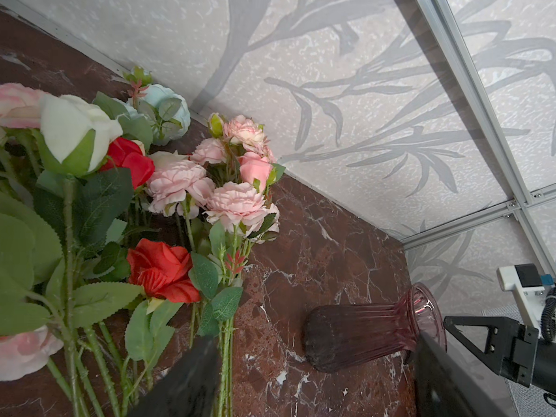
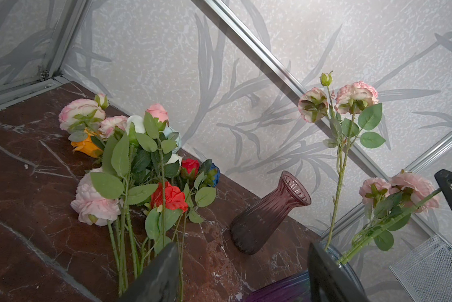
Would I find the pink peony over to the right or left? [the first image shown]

left

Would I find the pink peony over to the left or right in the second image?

left

